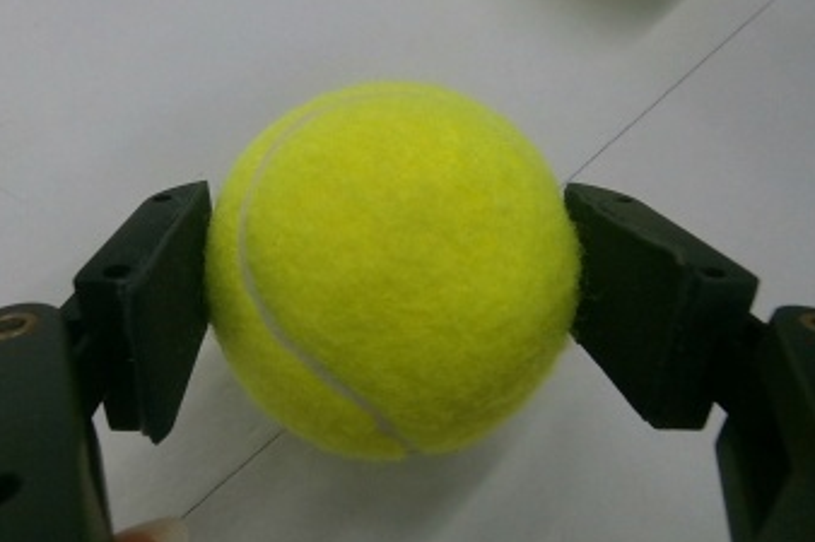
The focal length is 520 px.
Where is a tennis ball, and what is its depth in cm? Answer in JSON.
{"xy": [391, 246], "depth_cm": 8.0}
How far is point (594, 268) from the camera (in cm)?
9.6
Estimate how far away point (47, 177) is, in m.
0.137
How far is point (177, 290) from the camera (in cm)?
8.8
